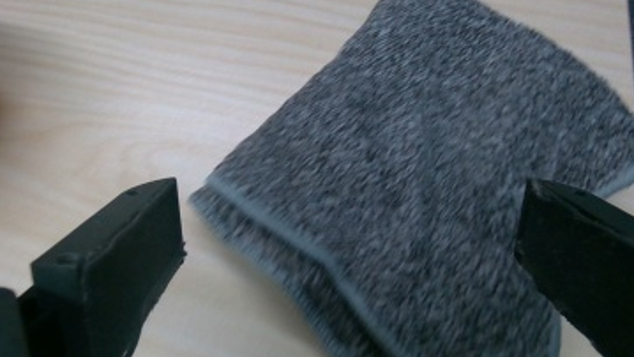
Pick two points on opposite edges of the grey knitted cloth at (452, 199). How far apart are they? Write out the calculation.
Actual span ≈ 14.2 cm
Opposite edges: (321, 336), (583, 64)
Span in the image = √((583 - 321)² + (336 - 64)²) = 378 px
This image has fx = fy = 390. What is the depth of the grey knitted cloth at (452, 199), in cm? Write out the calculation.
Depth = focal length · actual span / span in the image = 390 · 14.2 / 378 = 14.7 cm
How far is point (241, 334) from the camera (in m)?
0.143
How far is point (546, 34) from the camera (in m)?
0.205
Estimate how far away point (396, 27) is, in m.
0.181
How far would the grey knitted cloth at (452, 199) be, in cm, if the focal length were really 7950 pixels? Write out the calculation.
Depth = focal length · actual span / span in the image = 7950 · 14.2 / 378 = 298.7 cm
